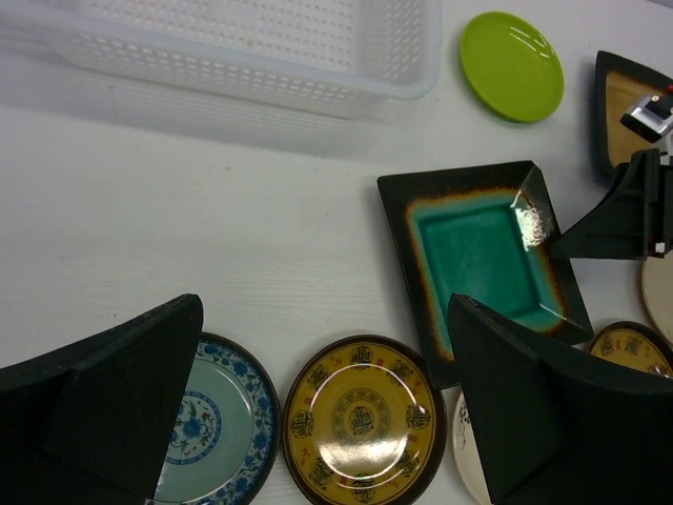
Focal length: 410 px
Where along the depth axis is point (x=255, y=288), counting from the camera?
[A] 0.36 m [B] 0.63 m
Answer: A
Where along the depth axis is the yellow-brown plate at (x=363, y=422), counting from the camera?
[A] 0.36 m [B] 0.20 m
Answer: A
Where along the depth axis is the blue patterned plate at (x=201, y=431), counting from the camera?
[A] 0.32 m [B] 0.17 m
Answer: A
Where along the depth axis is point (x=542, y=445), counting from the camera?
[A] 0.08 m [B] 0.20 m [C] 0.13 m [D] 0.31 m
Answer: A
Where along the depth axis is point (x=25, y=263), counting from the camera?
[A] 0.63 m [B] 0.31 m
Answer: B
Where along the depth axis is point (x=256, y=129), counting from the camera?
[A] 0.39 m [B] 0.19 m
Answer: A
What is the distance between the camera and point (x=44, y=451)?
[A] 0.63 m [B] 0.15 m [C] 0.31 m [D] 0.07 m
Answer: D
